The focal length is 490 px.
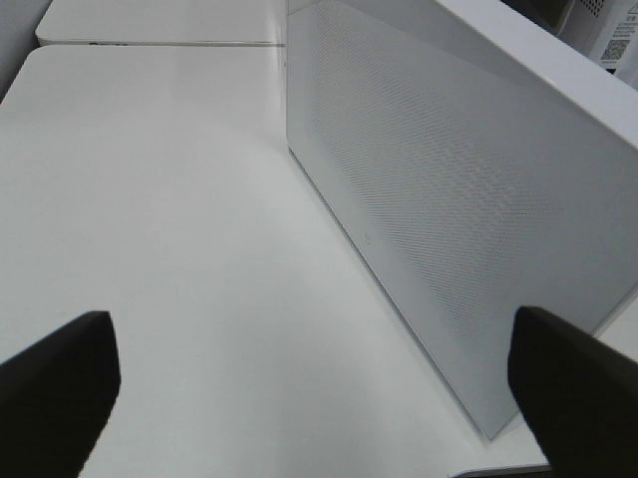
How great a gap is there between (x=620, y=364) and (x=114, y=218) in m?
0.440

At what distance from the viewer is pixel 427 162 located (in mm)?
295

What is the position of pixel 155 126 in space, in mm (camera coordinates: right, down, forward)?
(-179, -100, 545)

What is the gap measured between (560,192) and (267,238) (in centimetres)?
27.9

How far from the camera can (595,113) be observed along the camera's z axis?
18.7 cm

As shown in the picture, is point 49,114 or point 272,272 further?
point 49,114

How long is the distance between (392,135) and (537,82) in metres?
0.125

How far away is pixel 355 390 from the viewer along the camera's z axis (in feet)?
1.171

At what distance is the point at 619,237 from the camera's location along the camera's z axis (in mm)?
193

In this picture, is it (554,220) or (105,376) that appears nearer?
(105,376)

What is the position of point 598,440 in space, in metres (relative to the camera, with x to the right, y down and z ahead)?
(0.051, 0.040, 0.089)

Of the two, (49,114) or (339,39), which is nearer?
(339,39)

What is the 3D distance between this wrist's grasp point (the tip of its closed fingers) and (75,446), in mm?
55

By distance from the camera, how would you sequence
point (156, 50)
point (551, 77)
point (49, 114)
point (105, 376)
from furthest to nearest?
point (156, 50), point (49, 114), point (551, 77), point (105, 376)

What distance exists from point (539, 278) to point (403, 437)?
0.162 meters

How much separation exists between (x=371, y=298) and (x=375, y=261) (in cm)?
3.1

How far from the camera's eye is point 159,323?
388mm

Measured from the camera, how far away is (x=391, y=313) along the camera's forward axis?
0.399 m

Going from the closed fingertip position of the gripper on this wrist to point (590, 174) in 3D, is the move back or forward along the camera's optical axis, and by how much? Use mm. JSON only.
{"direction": "forward", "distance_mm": 75}

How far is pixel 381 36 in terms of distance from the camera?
0.299m

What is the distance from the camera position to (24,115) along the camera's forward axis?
1.813ft

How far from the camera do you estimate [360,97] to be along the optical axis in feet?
1.131

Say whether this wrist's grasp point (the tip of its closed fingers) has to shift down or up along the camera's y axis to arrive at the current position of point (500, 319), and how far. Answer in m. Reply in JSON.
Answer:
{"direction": "down", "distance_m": 0.025}

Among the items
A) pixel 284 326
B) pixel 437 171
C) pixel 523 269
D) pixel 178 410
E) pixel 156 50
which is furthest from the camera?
pixel 156 50

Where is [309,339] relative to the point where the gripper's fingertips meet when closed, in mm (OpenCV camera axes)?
(-6, 63, 262)

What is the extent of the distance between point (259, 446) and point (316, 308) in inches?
4.40

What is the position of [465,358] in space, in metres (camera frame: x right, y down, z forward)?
(0.098, 0.093, 0.327)
